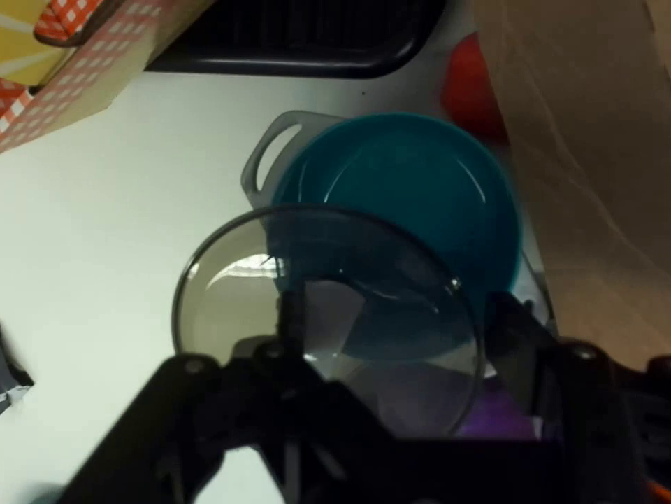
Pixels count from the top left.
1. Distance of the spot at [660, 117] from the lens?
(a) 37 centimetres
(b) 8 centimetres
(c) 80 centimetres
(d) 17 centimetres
d
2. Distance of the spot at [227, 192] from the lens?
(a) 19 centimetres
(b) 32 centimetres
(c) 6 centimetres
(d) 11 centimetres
b
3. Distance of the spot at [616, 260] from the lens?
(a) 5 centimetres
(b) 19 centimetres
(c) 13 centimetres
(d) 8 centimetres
b
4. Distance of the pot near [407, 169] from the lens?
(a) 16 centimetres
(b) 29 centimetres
b
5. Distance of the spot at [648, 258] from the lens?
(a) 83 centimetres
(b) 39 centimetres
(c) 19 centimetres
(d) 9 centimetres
c
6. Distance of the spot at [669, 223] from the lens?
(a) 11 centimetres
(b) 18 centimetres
b
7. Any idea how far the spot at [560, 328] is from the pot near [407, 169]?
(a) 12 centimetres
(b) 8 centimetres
a
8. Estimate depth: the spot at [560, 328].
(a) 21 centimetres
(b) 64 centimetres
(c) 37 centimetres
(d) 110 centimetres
a
